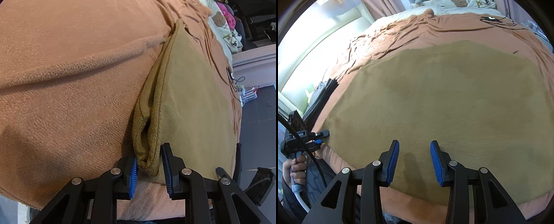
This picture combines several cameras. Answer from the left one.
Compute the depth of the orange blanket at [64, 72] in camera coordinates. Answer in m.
Around 0.08 meters.
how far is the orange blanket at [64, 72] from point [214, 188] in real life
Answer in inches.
5 inches
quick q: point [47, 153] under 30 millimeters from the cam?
No.
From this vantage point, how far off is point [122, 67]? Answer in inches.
It's roughly 5 inches from the lens.
